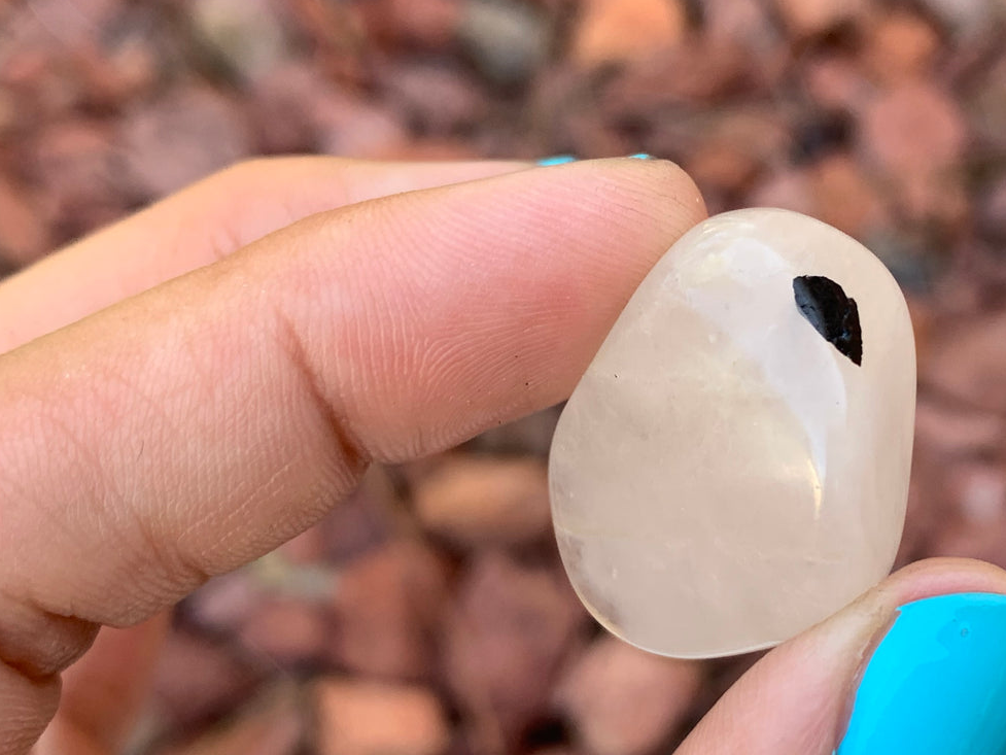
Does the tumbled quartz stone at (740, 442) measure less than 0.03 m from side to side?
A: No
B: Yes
B
